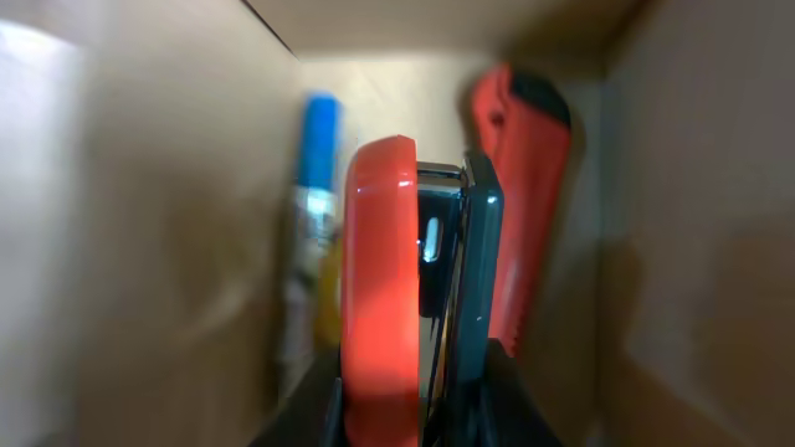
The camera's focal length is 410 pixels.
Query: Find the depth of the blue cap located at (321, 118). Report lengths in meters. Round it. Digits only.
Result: 0.17
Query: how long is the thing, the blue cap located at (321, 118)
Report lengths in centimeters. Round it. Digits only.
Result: 4
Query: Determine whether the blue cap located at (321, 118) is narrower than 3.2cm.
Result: yes
